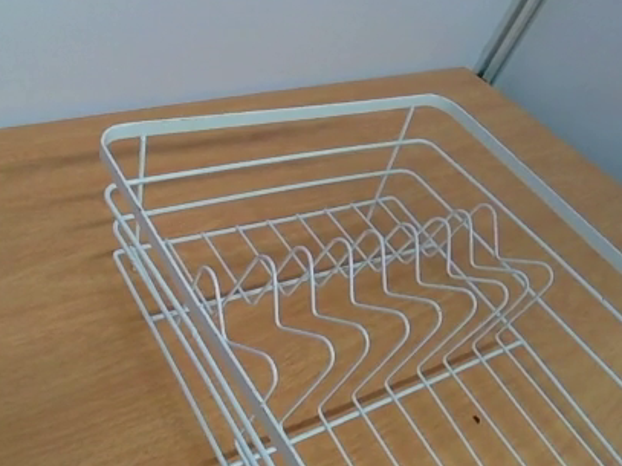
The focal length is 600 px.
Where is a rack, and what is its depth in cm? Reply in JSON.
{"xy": [388, 355], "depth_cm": 45.2}
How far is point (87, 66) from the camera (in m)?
0.522
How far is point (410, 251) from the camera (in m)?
0.529
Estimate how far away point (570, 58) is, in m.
0.776
